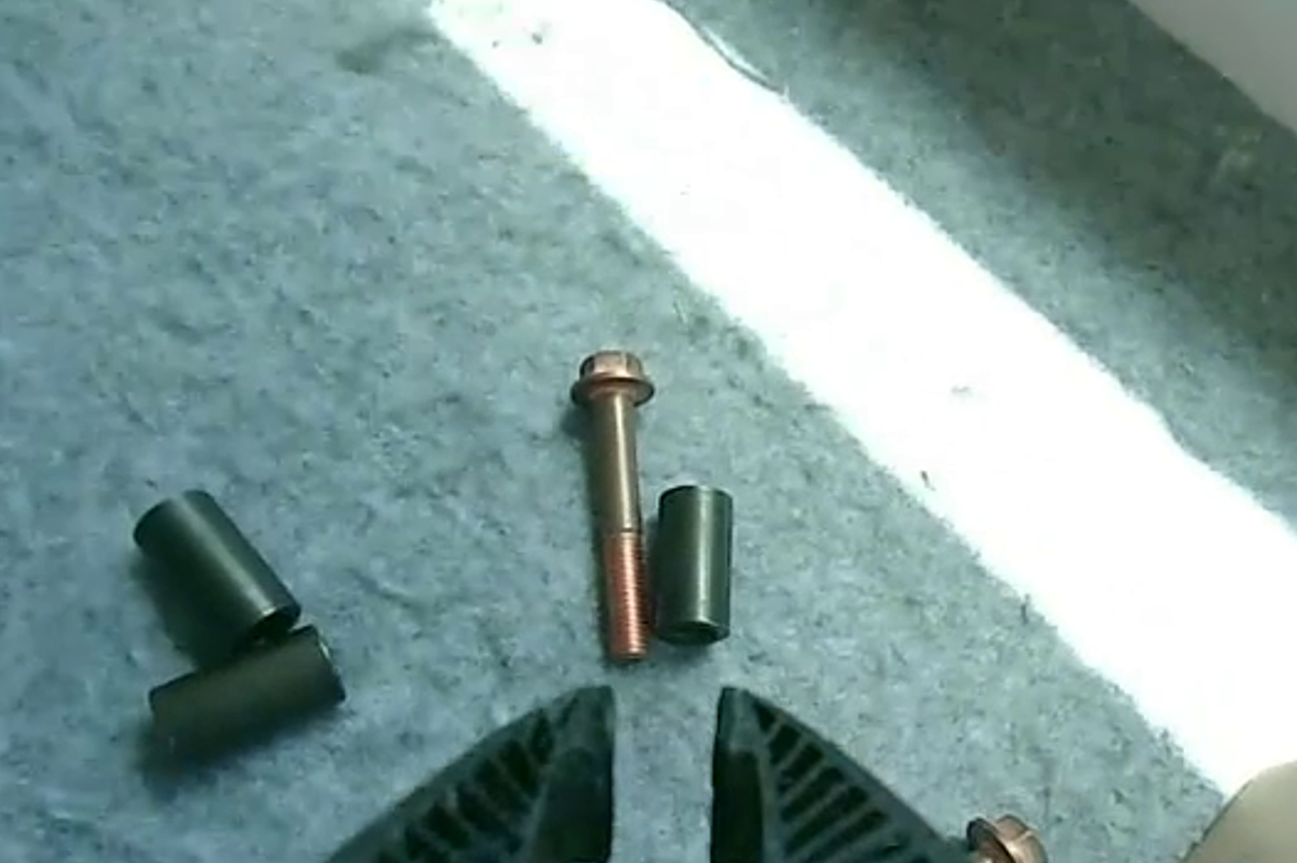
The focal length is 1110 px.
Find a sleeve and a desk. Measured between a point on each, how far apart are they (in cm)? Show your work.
Sleeve: pixel (691, 568), depth: about 25.3 cm
Desk: pixel (181, 213), depth: about 27.6 cm
Gap across the image: about 15.3 cm
Depth gap = 27.6 - 25.3 = 2.3 cm
Straight-line distance = sqrt(gap across the image^2 + depth gap^2) = sqrt(15.3^2 + 2.3^2) = 15.5 cm
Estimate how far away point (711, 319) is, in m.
0.299
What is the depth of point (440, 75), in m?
0.310
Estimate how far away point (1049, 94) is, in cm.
36.1
